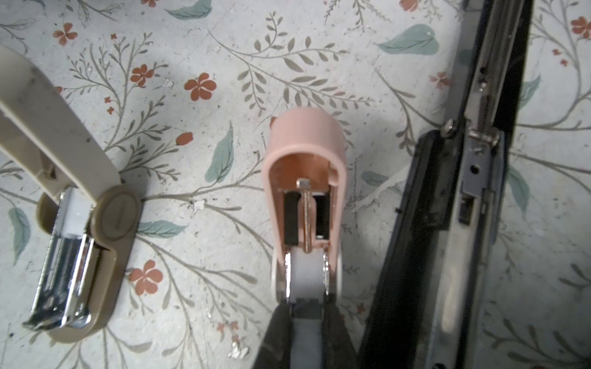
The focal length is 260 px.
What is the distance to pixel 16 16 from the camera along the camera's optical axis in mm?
165

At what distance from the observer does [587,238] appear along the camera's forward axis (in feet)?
0.38

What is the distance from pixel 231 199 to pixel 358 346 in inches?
3.43

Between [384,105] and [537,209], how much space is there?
0.287 feet

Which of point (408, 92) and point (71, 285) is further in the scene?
point (408, 92)

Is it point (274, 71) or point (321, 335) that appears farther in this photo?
point (274, 71)

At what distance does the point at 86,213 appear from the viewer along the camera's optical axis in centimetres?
11.5

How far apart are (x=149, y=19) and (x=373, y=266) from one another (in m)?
0.18

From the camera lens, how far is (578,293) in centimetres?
11.1

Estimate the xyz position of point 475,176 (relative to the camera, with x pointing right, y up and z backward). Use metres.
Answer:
(0.070, 0.003, -0.096)

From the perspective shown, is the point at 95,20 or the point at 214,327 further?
the point at 95,20

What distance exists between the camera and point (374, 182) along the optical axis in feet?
0.42

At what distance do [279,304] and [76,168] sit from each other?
0.09 m

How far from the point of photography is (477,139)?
0.328ft

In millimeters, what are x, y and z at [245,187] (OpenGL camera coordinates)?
(-25, -1, -133)

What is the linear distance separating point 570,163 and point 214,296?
185 millimetres

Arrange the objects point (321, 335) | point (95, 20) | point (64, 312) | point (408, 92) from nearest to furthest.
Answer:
point (321, 335) < point (64, 312) < point (408, 92) < point (95, 20)

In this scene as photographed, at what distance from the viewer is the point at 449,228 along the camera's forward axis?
9.6cm

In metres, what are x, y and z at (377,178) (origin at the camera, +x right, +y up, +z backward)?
(0.042, 0.003, -0.128)

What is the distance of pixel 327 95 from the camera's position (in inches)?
5.45

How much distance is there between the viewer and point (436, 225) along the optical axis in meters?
0.10

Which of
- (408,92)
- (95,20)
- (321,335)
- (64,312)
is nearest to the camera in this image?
(321,335)

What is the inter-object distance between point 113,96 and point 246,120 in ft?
0.26
